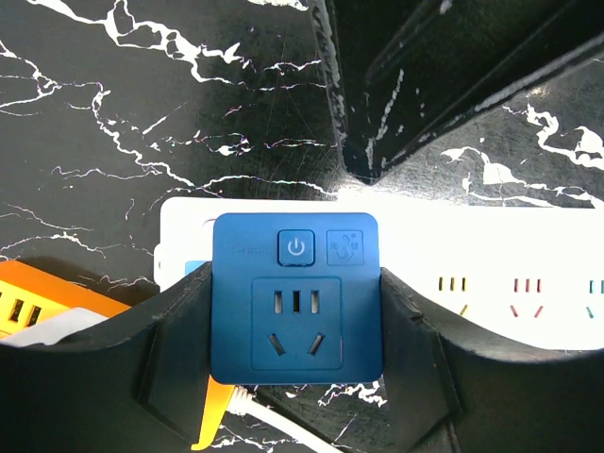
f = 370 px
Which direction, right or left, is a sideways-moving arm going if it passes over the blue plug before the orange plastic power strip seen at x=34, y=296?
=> left
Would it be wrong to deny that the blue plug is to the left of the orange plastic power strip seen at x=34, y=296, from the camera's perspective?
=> no
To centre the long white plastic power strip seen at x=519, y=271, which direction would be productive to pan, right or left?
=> right
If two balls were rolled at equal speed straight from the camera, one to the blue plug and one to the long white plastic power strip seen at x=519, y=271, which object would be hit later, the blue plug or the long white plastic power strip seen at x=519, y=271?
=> the long white plastic power strip
